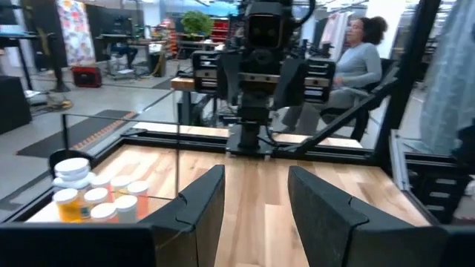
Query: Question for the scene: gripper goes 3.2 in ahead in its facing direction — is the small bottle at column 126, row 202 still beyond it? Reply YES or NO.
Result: YES
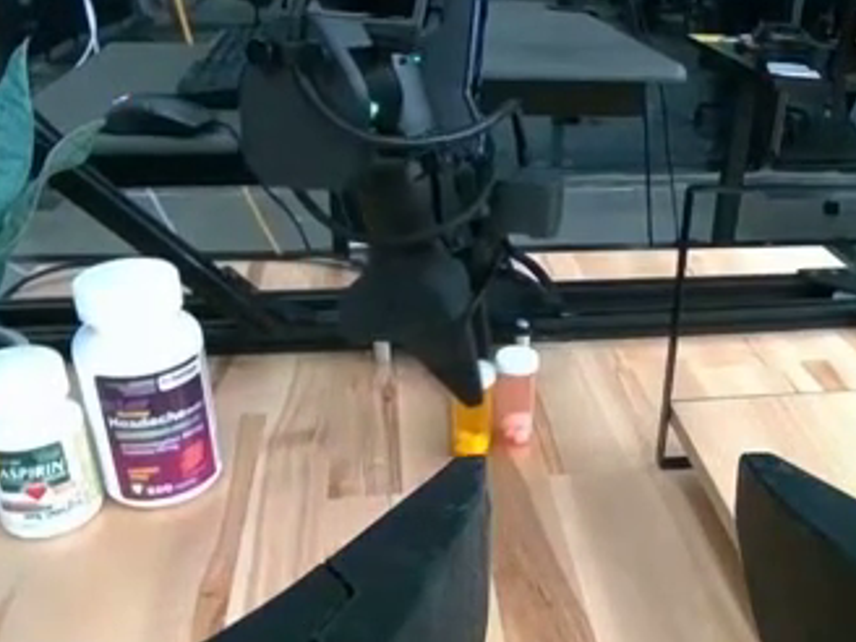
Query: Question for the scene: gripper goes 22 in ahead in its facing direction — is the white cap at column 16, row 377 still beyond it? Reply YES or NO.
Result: NO
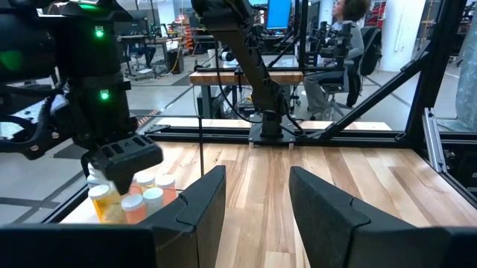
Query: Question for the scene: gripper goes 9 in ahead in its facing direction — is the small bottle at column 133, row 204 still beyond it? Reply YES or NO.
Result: NO
